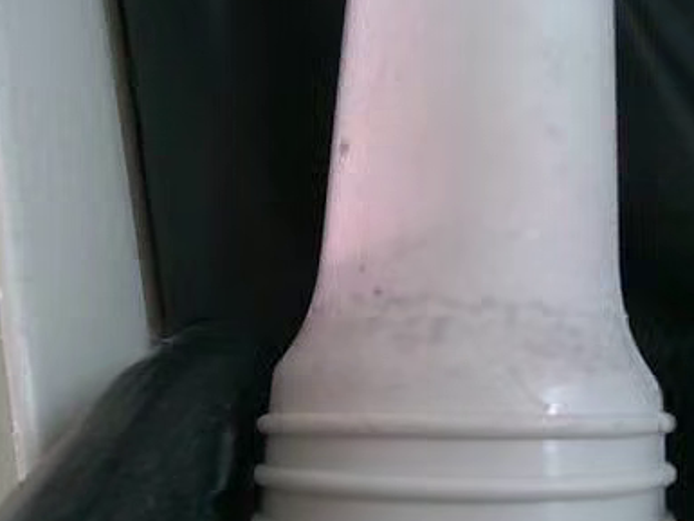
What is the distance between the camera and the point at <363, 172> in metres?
0.081
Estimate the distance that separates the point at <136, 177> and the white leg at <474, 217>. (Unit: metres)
0.052
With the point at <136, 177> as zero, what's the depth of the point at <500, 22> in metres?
-0.025
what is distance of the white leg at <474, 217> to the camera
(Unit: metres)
0.075
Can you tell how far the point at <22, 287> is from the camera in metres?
0.091
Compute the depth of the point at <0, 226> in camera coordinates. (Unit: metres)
0.092
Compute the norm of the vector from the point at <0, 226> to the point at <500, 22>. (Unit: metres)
0.063
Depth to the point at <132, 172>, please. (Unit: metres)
0.105
